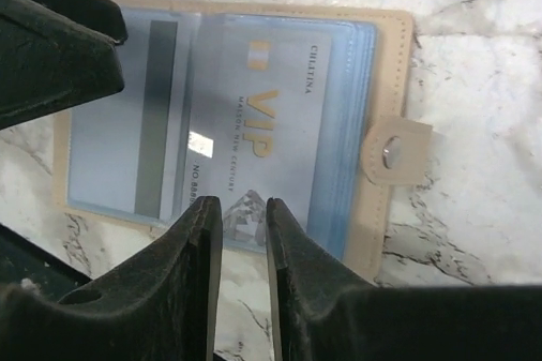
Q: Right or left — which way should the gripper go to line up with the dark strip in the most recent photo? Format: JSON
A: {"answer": "left"}
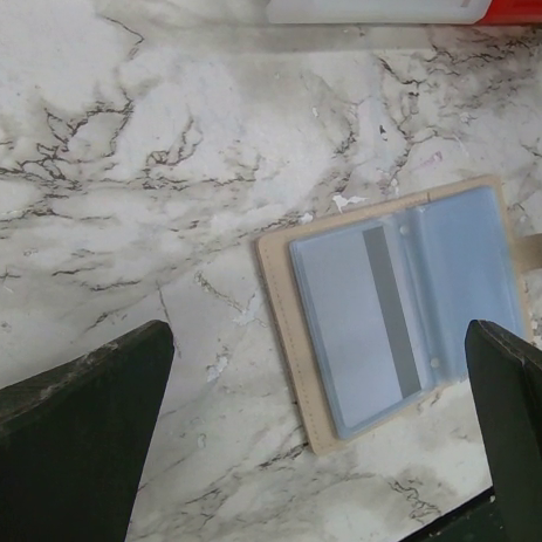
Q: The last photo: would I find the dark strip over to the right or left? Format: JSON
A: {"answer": "right"}
